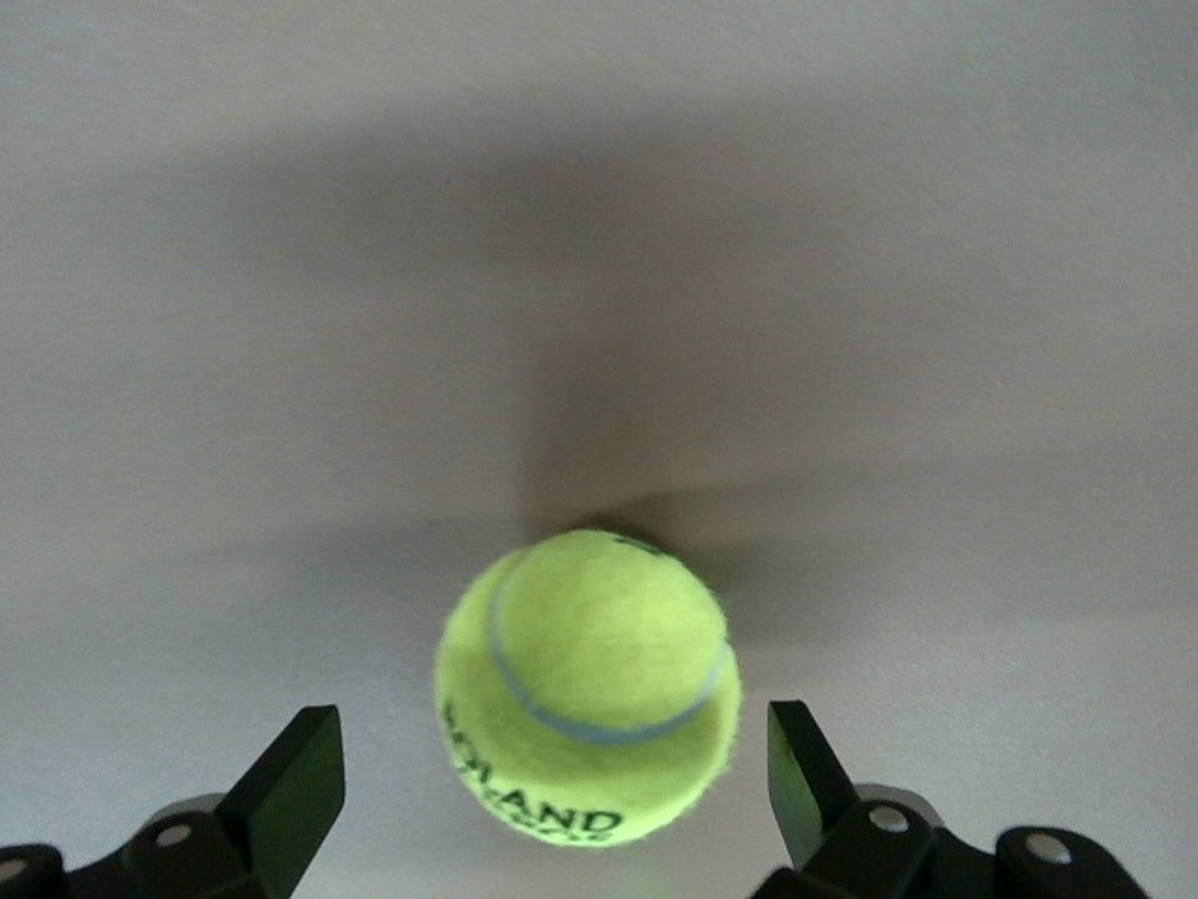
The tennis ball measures 6.4 centimeters across.
